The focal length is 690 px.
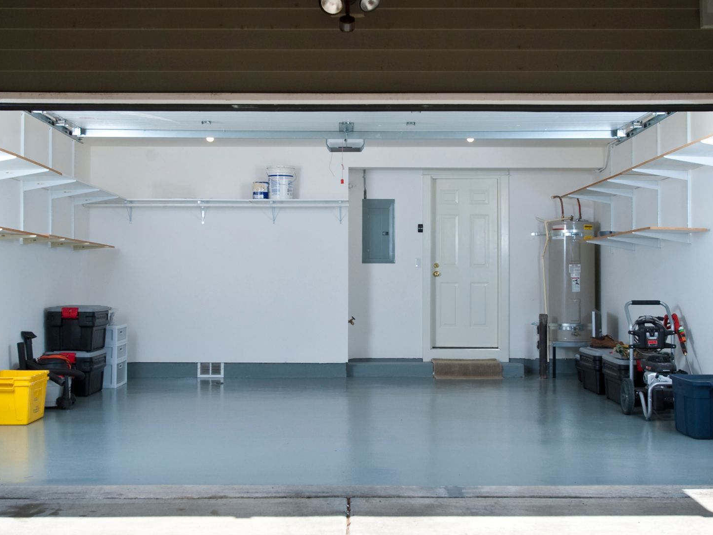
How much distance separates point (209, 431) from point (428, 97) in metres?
3.02

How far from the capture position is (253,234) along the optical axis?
7.97 m

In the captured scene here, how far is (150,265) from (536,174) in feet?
15.4

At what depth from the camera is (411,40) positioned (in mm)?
3519

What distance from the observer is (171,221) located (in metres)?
7.94

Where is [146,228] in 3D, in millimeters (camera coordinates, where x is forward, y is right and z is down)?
(7917, -2412, -446)

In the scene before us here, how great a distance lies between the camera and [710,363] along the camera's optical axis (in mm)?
5648

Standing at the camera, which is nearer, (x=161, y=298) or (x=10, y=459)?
(x=10, y=459)

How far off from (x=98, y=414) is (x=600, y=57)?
4636mm

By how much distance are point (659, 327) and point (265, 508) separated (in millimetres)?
3780

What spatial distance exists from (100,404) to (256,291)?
2.33 metres

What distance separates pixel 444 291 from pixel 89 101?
18.5 feet

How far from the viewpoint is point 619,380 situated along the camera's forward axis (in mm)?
6166

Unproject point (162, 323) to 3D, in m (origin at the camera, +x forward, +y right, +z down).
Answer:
(7.89, -2.22, 0.64)

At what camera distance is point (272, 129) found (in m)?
6.65

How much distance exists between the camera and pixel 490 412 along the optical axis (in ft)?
19.4

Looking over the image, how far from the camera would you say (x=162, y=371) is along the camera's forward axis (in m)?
7.86

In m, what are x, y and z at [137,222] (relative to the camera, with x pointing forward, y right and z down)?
(7.91, -2.51, -0.52)

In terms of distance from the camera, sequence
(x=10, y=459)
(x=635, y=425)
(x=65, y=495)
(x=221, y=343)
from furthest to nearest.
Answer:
(x=221, y=343) > (x=635, y=425) > (x=10, y=459) > (x=65, y=495)

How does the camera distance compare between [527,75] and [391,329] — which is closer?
[527,75]

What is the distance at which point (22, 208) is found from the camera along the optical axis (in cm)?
603

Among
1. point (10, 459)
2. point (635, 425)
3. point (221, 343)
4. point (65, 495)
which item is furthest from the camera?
point (221, 343)
